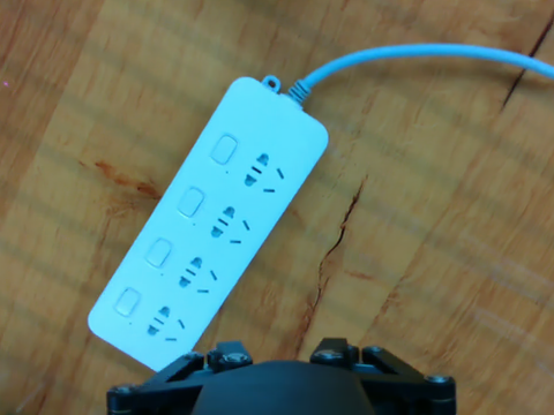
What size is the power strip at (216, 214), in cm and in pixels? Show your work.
Physical size ≈ 21.0 cm
Edge pixels: (129, 354), (289, 98)
Apparent size = √((289 − 129)² + (354 − 98)²) = 302 px
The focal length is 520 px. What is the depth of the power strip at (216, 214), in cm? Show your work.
Distance from the camera = focal length × physical size / apparent size = 520 × 21.0 / 302 = 36.2 cm
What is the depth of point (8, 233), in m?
0.388
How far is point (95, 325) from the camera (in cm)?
36.6
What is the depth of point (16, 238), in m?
0.389
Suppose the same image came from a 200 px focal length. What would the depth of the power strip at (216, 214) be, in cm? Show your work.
Distance from the camera = focal length × physical size / apparent size = 200 × 21.0 / 302 = 13.9 cm
